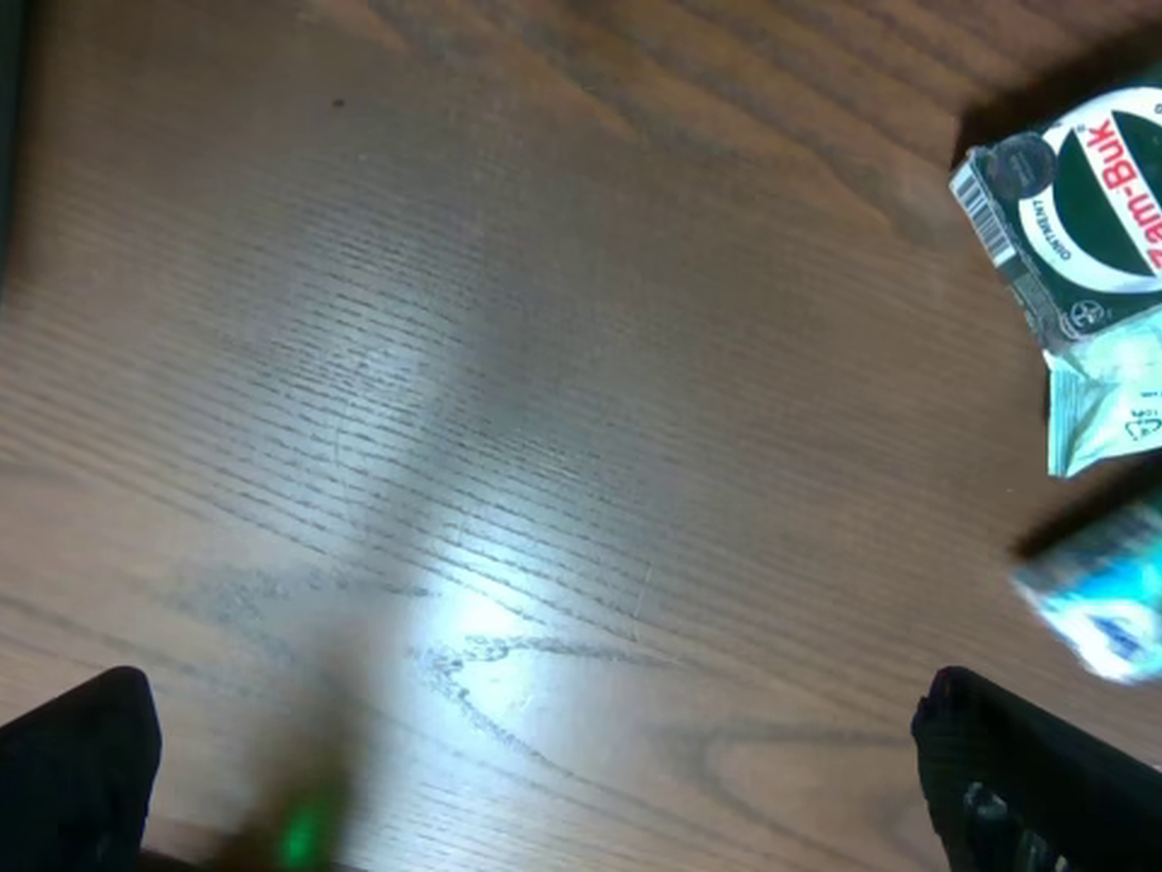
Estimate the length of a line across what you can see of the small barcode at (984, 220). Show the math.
True size: about 2.9 cm
Endpoints: (959, 172), (1005, 260)
Size in the image = sqrt((1005 - 959)^2 + (260 - 172)^2) = 99 px
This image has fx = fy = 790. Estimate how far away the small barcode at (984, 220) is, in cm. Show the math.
Depth = focal length * true size / size in the image = 790 * 2.9 / 99 = 23.1 cm
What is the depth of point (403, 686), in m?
0.324
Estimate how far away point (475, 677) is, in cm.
32.1
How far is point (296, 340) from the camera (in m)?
0.267
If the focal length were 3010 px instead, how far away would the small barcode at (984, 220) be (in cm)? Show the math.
Depth = focal length * true size / size in the image = 3010 * 2.9 / 99 = 88.2 cm
